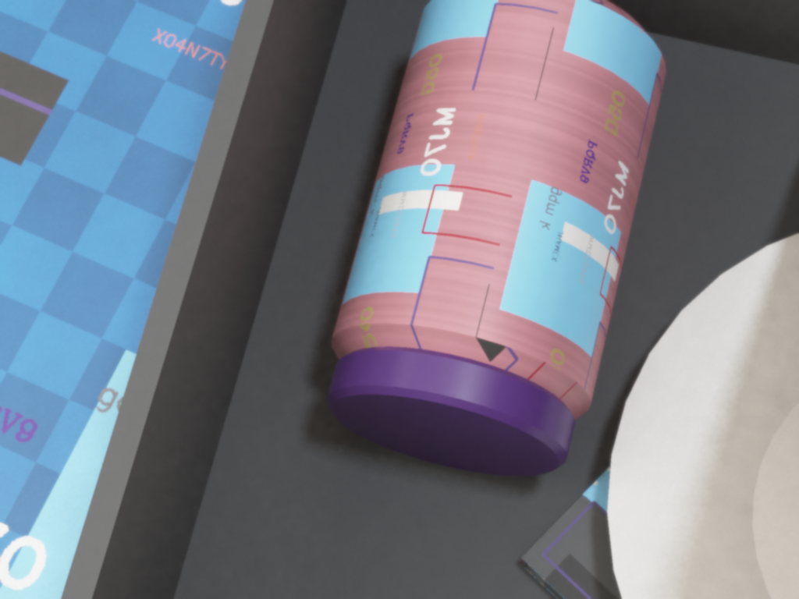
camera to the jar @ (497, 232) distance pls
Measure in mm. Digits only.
562
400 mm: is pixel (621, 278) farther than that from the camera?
yep
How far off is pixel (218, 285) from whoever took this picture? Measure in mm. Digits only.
563
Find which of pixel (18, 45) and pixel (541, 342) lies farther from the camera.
pixel (18, 45)
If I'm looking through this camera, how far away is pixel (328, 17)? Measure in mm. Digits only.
646
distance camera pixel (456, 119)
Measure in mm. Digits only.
578
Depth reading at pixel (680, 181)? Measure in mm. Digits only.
653
